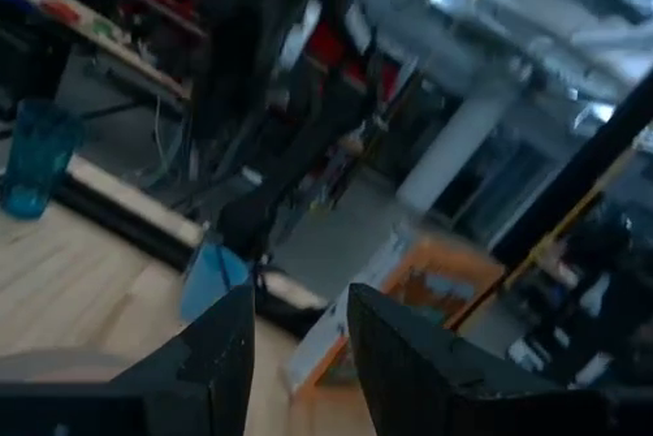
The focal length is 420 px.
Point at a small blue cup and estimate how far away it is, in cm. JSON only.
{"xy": [47, 128], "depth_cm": 56.7}
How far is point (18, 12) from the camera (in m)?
2.59
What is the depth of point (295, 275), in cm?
297.2
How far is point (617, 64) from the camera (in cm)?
362.5
